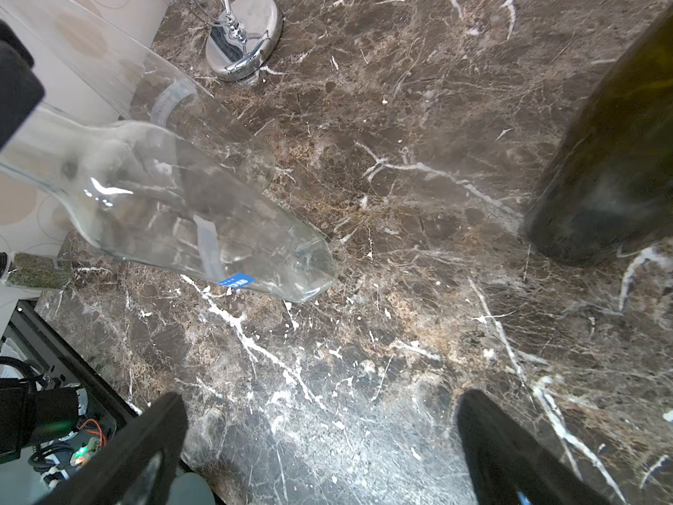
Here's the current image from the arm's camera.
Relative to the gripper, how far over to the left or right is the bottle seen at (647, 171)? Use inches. 5.3 in right, roughly.
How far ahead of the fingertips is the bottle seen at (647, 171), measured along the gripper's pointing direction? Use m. 0.061 m more.
